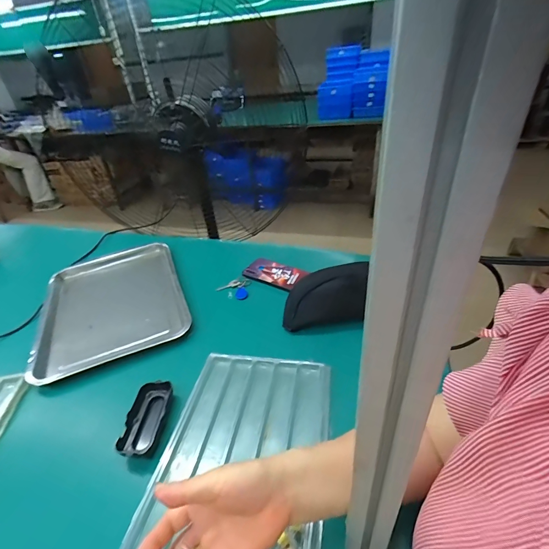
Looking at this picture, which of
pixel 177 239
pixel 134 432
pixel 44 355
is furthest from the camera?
pixel 177 239

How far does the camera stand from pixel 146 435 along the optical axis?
1.508ft

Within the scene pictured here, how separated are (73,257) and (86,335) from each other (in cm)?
54.8

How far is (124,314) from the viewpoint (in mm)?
675

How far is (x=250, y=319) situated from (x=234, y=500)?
0.405 meters

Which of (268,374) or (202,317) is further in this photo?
(202,317)

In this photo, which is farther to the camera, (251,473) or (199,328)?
(199,328)

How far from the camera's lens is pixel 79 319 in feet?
2.164

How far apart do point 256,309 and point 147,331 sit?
0.221 m

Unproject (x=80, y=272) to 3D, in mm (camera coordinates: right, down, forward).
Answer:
(-493, -6, 803)

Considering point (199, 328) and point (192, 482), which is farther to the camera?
point (199, 328)

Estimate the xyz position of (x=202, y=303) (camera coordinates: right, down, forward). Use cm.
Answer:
(-15.4, 6.2, 67.6)

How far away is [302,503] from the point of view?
27.1 centimetres

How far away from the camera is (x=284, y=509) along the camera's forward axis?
10.51 inches

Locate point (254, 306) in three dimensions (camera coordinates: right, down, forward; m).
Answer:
(-0.042, 0.067, 0.670)

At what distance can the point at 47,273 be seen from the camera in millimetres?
1011

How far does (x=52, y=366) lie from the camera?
563mm

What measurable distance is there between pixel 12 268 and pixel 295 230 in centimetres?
172.3

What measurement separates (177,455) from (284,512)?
0.257m

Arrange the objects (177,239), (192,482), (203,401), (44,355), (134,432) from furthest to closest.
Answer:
(177,239)
(44,355)
(203,401)
(134,432)
(192,482)

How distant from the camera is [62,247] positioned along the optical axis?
41.22 inches

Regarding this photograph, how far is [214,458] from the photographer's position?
45.0cm

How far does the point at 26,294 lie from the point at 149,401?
739 millimetres
